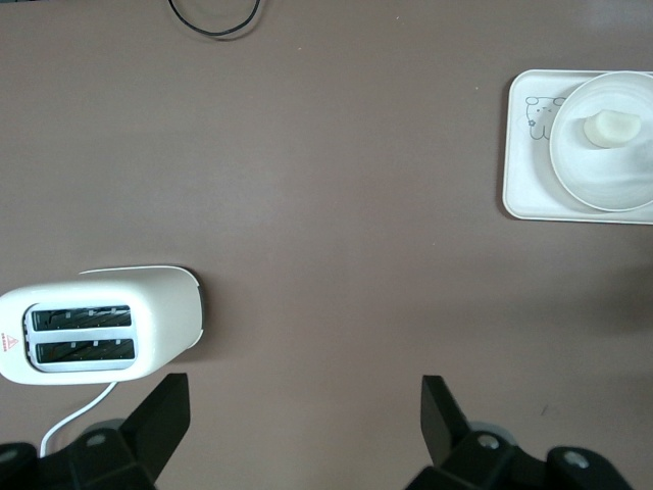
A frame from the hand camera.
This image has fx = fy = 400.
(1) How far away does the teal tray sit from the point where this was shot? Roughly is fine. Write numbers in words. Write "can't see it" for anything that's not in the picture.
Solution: can't see it
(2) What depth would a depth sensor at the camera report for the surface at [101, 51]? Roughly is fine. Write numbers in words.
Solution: sixty-two centimetres
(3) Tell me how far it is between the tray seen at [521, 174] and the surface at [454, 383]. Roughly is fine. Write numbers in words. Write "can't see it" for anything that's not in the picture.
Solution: thirty-four centimetres
